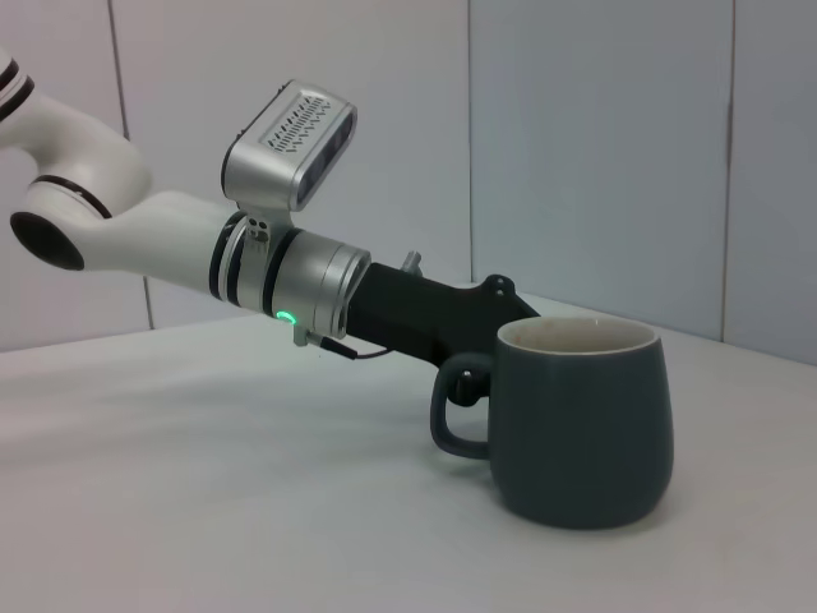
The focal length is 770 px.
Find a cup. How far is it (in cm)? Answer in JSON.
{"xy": [577, 447], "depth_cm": 36.6}
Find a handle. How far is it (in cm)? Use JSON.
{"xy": [480, 363], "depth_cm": 42.6}
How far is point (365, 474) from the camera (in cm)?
43.9
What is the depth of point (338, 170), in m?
0.868
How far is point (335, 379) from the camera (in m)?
0.618
